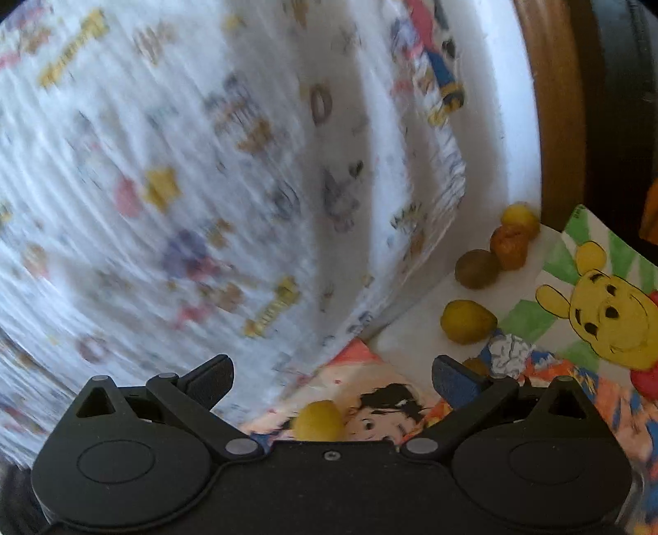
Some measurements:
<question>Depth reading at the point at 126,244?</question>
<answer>In camera coordinates, the point at 126,244 has a depth of 19.1 cm.</answer>
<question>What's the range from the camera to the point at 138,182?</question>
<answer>The point at 138,182 is at a depth of 17.8 cm.</answer>
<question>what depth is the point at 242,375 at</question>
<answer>The depth of the point at 242,375 is 29.9 cm.</answer>
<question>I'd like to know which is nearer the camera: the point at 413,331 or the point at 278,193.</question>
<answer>Comparing how far the point at 413,331 and the point at 278,193 are from the camera, the nearer is the point at 278,193.</answer>
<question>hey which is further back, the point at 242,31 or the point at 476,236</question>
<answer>Of the point at 242,31 and the point at 476,236, the one farther from the camera is the point at 476,236.</answer>
